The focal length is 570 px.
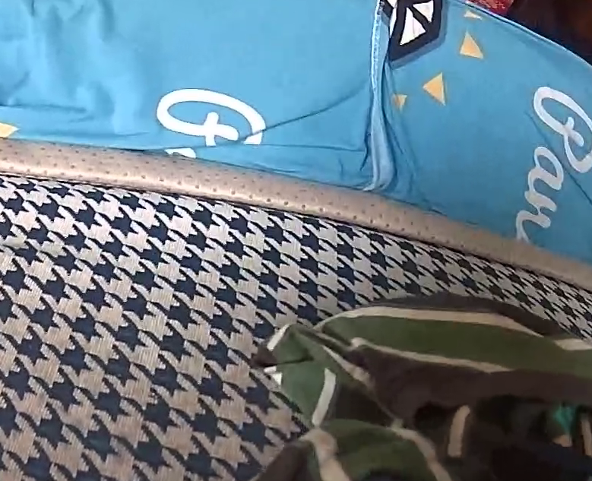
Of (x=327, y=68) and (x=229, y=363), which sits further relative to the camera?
(x=327, y=68)

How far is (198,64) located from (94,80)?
76 mm

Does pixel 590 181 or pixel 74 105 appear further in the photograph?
pixel 590 181

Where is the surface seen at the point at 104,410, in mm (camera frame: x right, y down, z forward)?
(-91, 81, 253)

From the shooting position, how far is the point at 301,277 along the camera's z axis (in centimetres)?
35.8

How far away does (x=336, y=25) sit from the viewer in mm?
395

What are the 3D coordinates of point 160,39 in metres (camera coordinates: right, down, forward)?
(-0.090, -0.148, 0.384)

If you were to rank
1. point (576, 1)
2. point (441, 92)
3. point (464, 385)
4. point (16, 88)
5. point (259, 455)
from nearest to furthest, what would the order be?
point (464, 385), point (259, 455), point (16, 88), point (441, 92), point (576, 1)

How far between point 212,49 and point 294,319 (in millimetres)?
203

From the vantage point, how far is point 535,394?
9.07 inches

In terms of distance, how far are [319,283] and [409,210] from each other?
0.115m

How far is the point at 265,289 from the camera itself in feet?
1.121

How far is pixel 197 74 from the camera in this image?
39.6cm

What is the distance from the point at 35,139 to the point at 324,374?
0.275 metres

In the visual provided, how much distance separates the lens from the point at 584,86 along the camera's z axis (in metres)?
0.433

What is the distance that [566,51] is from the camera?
17.40 inches

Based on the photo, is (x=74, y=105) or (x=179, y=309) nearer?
(x=179, y=309)

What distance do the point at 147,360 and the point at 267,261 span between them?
0.110 meters

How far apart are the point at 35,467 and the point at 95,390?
5.1cm

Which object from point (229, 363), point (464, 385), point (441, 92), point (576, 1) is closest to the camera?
point (464, 385)

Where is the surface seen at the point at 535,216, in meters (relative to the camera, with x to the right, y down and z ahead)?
(0.210, -0.029, 0.468)

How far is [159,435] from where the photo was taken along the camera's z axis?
25.2 centimetres

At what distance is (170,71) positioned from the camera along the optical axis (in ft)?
1.288
